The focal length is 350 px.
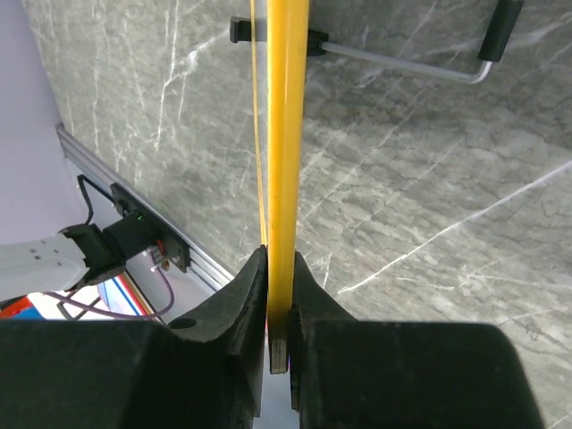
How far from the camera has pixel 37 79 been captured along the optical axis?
603 mm

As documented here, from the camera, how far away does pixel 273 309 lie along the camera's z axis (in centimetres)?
10.0

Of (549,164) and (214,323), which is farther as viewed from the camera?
(549,164)

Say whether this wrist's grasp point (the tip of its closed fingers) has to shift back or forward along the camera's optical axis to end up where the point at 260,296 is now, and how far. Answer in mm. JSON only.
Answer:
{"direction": "back", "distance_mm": 50}

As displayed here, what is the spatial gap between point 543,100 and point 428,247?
11.9 centimetres

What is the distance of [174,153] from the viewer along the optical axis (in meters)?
0.427

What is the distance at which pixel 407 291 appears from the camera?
0.289m

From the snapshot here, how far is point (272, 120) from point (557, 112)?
0.164 m

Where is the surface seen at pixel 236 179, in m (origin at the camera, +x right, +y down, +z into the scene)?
(-0.059, -0.035, 0.370)

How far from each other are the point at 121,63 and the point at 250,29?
240mm

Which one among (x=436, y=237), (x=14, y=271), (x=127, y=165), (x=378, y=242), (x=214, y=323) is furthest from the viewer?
(x=127, y=165)

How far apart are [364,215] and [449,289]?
0.083 metres

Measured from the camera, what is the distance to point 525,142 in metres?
0.184

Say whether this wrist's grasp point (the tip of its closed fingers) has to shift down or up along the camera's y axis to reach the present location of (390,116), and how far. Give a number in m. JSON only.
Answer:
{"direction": "up", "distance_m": 0.080}

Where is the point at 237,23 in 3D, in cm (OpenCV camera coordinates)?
(-3.7, -12.7, 23.5)

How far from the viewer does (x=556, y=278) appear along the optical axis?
0.678ft

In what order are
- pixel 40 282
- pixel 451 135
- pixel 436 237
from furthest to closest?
pixel 40 282, pixel 436 237, pixel 451 135

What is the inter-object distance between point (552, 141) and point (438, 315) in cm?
15.7

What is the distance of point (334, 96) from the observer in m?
0.245

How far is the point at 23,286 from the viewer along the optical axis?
0.420m

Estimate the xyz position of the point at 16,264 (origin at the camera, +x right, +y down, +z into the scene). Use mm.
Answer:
(-330, 62, 415)

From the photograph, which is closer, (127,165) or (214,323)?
(214,323)

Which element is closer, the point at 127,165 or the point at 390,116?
the point at 390,116

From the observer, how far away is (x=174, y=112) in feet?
1.258

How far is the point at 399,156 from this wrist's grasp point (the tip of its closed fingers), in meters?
0.129

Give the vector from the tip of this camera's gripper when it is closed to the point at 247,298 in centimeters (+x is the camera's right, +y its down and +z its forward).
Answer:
(-0.7, 0.4, -5.9)

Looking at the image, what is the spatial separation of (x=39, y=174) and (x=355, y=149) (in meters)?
0.711
